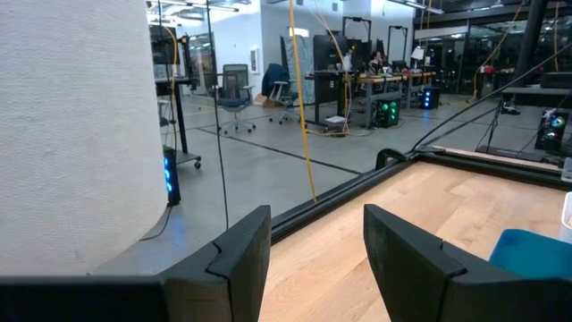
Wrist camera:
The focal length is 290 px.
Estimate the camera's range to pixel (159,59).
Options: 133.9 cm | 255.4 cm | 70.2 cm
255.4 cm
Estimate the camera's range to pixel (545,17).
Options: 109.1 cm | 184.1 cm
109.1 cm
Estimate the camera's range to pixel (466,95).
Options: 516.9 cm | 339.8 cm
516.9 cm
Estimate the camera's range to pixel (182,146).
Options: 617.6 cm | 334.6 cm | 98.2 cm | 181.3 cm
334.6 cm
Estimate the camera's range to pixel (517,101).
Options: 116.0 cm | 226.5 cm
116.0 cm
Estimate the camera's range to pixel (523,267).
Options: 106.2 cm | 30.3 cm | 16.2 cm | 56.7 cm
30.3 cm
